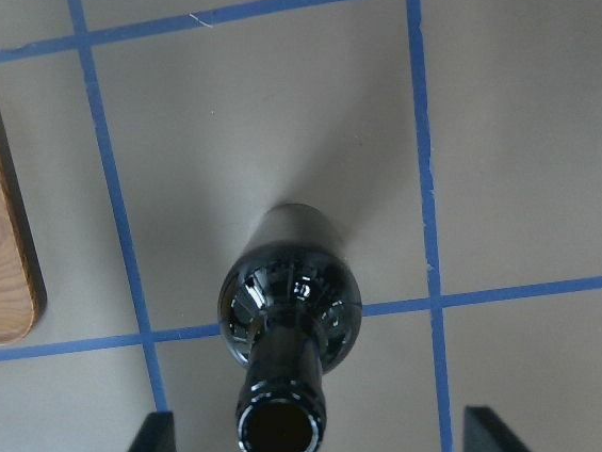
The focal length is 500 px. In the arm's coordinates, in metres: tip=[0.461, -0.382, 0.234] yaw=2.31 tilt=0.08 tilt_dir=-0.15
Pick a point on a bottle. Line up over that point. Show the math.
Bottle: at (290, 306)
Spot straight below the gripper: (315, 418)
Error right in the image ~ -0.011 m
Error up in the image ~ 0.018 m
Image right, in the arm's axes = (cos(yaw), sin(yaw)) = (cos(2.31), sin(2.31)) = (-0.674, 0.739)
Image up, in the arm's axes = (-sin(yaw), cos(yaw)) = (-0.739, -0.674)
Move = error right * image right + error up * image up = -0.011 * (-0.674, 0.739) + 0.018 * (-0.739, -0.674) = (-0.006, -0.020) m
Goal = tip + move = (0.461, -0.382) + (-0.006, -0.020) = (0.455, -0.402) m
Length of the move = sqrt((-0.006)**2 + (-0.020)**2) = 0.021 m
Already lined up (within 0.02 m)? 0.021 >= 0.02, so no
